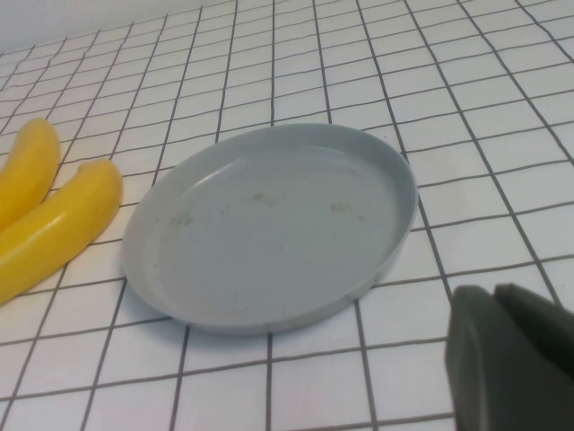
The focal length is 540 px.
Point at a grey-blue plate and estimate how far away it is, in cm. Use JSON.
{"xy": [280, 222], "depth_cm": 36.1}
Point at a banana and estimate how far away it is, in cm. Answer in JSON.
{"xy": [39, 242], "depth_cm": 36.2}
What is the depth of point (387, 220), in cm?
33.8
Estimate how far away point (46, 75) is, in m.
0.664
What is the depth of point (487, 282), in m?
0.290
